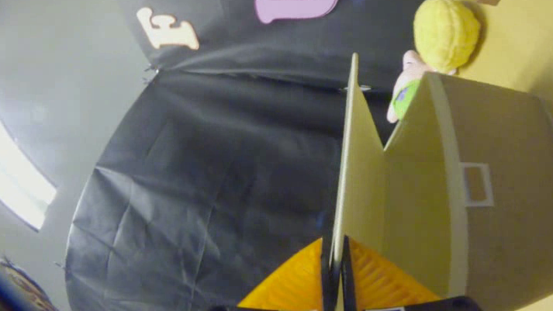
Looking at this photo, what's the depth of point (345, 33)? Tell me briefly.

78.8 cm, roughly.

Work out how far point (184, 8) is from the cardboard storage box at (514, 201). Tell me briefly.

Just about 113.7 cm.

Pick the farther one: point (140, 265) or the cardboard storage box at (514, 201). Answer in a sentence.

Point (140, 265) is further.

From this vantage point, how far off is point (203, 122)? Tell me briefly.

101.4 cm.

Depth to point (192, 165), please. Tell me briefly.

Roughly 92.0 cm from the viewpoint.

